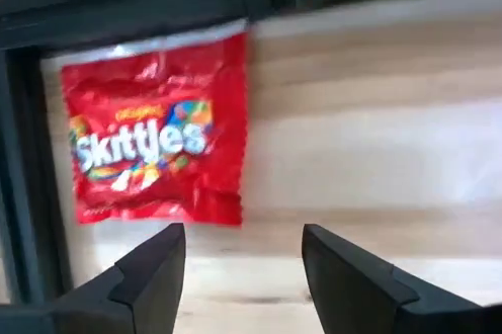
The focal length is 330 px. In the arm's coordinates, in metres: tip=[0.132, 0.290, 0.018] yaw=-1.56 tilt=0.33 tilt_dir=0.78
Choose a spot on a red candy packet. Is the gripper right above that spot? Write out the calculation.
Red candy packet: at (157, 141)
Going straight down, the gripper lands at: (258, 222)
Gap right in the image ≈ -0.040 m
Gap up in the image ≈ 0.033 m
Image right, in the arm's axes = (cos(yaw), sin(yaw)) = (cos(-1.56), sin(-1.56)) = (0.011, -1.000)
Image up, in the arm's axes = (-sin(yaw), cos(yaw)) = (1.000, 0.011)
Move = gap right · image right + gap up · image up = -0.040 · (0.011, -1.000) + 0.033 · (1.000, 0.011) = (0.033, 0.040) m
New position = tip + move = (0.132, 0.290) + (0.033, 0.040) = (0.165, 0.330) m
Length of the move = √(0.033² + 0.040²) = 0.052 m
Lined up (within 0.02 m)? 0.052 ≥ 0.02, so no
